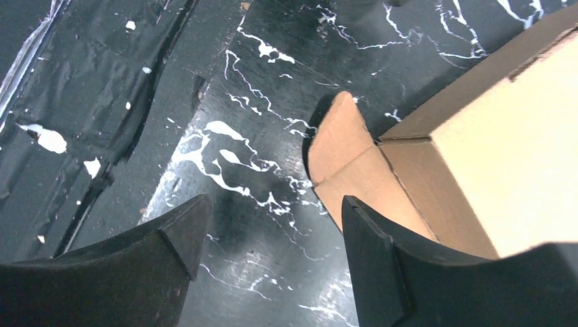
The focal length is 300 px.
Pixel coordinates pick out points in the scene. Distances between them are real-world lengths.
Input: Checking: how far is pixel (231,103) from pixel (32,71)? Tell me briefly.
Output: approx 124 millimetres
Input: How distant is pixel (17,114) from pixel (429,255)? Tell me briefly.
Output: About 241 millimetres.
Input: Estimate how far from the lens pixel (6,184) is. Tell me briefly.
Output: Roughly 186 millimetres from the viewpoint.
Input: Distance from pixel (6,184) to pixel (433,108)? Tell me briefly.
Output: Around 283 millimetres.
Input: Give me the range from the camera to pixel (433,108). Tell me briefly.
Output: Maybe 200 millimetres.
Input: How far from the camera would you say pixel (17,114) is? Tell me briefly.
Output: Depth: 184 millimetres.
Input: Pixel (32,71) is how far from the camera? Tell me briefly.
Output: It's 184 millimetres away.
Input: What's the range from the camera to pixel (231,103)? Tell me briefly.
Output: Close to 205 millimetres.
